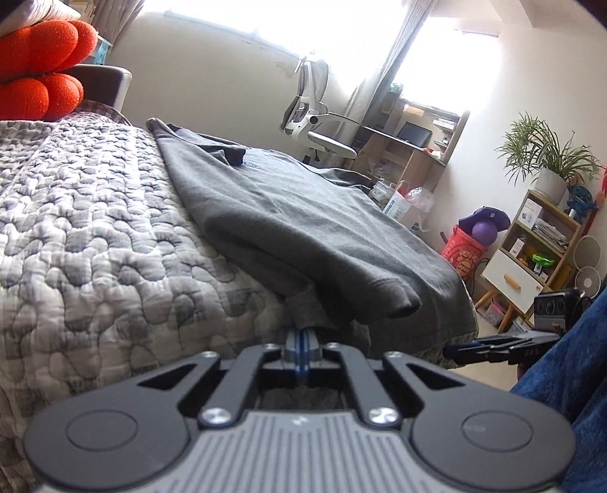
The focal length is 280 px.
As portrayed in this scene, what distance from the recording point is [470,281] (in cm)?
164.9

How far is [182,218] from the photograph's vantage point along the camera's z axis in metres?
0.21

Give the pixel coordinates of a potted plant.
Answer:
[546,159]

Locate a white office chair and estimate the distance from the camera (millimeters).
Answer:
[315, 114], 1644 millimeters

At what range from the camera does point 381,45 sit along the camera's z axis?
1944 millimetres

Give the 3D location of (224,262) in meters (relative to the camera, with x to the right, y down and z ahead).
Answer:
(-0.050, -0.003, 0.186)

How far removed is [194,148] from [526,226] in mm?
1660

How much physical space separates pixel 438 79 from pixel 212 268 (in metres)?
2.91

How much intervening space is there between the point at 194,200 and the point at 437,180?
7.359ft

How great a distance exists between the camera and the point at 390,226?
438 millimetres

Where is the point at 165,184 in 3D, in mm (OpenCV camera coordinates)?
(-135, -83, 255)

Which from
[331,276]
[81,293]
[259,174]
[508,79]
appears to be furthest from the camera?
[508,79]

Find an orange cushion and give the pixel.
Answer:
[38,68]

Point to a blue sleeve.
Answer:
(569, 360)

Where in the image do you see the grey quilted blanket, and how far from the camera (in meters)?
[76,228], 0.142 meters

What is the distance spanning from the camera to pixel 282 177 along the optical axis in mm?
433

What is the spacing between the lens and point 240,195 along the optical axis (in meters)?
0.27

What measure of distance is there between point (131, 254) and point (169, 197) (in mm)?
102

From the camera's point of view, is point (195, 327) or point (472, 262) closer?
point (195, 327)

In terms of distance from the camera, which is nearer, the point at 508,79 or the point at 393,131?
the point at 508,79

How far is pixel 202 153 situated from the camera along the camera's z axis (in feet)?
1.11

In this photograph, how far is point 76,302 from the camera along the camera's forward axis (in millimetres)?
111

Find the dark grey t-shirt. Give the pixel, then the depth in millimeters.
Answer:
(304, 212), 302 millimeters
